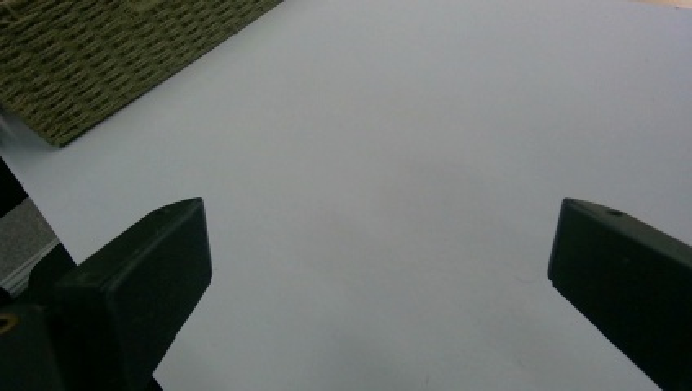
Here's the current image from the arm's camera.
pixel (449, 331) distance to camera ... 19.8 cm
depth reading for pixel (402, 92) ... 32.5 cm
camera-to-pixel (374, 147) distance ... 29.0 cm
